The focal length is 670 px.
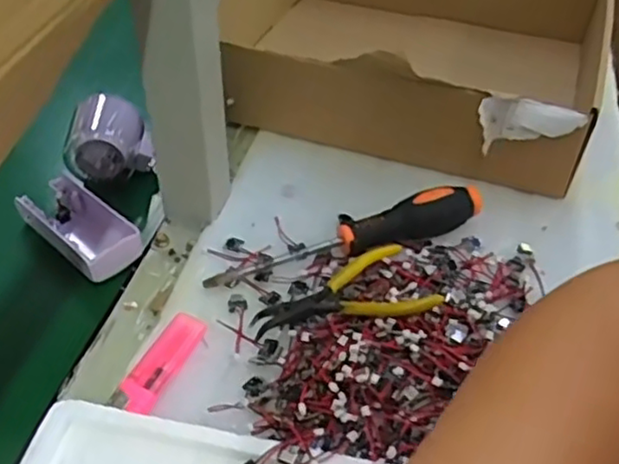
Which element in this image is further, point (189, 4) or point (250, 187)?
point (250, 187)

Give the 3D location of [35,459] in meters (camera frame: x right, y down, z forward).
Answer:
(-0.139, 0.116, 0.338)

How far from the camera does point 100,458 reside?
1.122ft

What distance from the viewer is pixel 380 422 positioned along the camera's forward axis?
376 mm

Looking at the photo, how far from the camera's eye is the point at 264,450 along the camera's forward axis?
1.138 feet

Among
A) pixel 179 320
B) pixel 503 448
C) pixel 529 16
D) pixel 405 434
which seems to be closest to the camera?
pixel 503 448

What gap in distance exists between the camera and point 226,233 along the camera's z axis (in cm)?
48.2

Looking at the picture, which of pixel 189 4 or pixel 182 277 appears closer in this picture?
pixel 189 4

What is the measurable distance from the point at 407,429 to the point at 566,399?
11.4 centimetres

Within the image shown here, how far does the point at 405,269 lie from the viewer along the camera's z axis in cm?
45.9

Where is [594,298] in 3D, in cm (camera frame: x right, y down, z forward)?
(13.4, 3.1, 32.2)

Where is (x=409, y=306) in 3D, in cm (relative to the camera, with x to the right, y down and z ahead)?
(6.1, 4.6, 41.4)

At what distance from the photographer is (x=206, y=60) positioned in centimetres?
41.8

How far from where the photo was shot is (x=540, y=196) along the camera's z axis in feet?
1.73

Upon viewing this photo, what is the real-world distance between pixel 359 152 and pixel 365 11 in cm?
24.6

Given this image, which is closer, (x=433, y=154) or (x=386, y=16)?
(x=433, y=154)

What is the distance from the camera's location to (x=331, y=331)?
414 millimetres

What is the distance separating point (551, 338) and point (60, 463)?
9.74 inches

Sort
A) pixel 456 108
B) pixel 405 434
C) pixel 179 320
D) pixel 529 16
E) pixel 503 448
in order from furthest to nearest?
pixel 529 16
pixel 456 108
pixel 179 320
pixel 405 434
pixel 503 448

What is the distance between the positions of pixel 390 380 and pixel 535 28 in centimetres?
47.1

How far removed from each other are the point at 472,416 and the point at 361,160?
0.31 m

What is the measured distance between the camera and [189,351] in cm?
41.0

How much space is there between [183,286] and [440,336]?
17.0 cm
